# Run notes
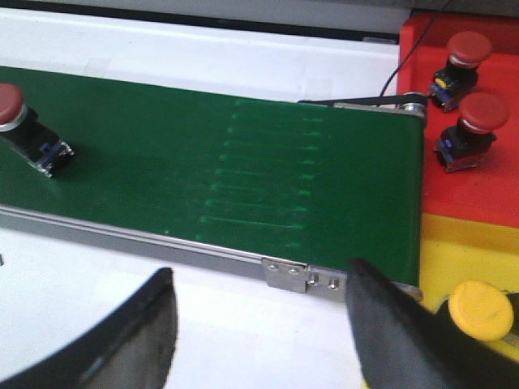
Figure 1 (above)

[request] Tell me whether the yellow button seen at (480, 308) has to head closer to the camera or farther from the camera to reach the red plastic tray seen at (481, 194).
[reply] farther
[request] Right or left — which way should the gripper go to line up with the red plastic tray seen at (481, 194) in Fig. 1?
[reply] right
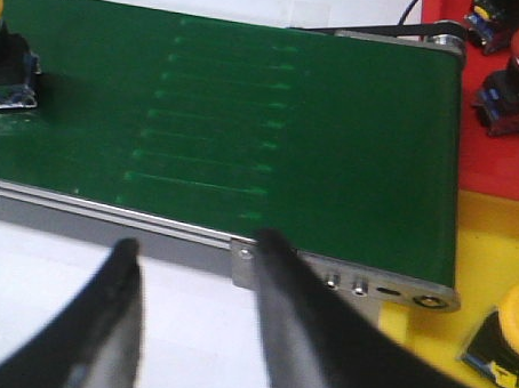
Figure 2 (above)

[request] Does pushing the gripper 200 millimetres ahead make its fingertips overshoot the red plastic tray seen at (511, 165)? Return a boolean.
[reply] False
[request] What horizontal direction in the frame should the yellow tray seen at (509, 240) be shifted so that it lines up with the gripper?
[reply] left
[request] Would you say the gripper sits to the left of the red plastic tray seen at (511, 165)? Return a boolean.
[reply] True
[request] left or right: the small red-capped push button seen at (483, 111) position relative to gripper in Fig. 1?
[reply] right
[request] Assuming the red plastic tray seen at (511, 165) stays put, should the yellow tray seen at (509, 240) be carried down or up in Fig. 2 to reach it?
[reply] up
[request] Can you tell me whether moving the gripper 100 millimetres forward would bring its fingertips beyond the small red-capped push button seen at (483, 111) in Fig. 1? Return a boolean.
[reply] False
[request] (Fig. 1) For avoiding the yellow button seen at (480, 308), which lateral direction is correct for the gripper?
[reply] left
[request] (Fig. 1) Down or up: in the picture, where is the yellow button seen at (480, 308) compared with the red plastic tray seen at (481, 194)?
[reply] down
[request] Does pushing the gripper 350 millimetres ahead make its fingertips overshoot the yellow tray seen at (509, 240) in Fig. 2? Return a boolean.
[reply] True
